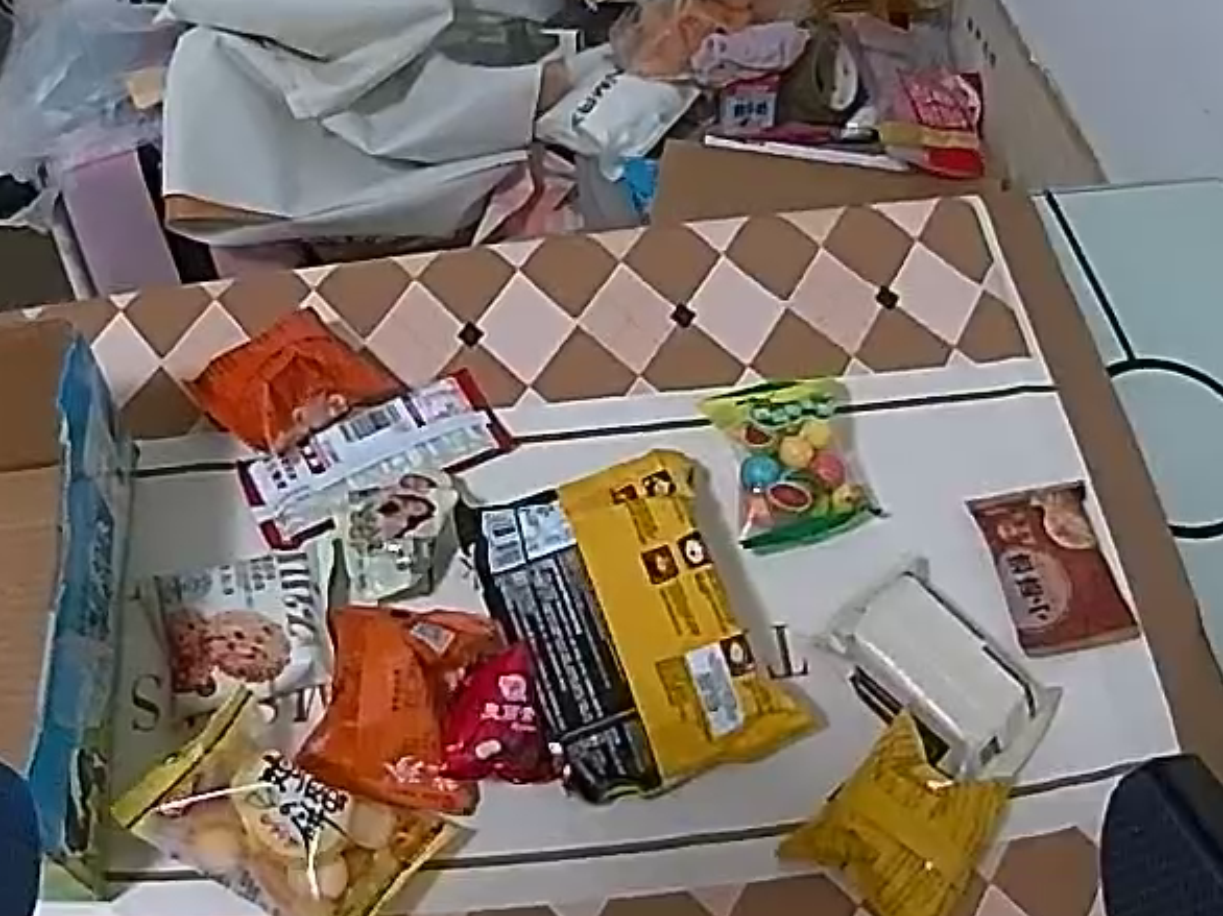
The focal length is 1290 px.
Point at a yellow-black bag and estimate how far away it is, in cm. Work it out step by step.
Location: (652, 620)
Endpoints: (527, 671), (736, 586)
Span in the image = √((736 - 527)² + (671 - 586)²) = 226 px
Real span ≈ 9.7 cm
Depth = focal length · real span / span in the image = 1290 · 9.7 / 226 = 55.4 cm
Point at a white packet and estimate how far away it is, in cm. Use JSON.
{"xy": [944, 662], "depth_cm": 54.0}
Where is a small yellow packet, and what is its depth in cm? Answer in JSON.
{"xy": [902, 829], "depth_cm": 48.5}
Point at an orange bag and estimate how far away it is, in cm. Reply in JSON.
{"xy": [391, 683], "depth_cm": 53.1}
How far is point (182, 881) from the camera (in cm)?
51.4
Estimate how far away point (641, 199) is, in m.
1.140
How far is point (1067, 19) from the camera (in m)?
1.012
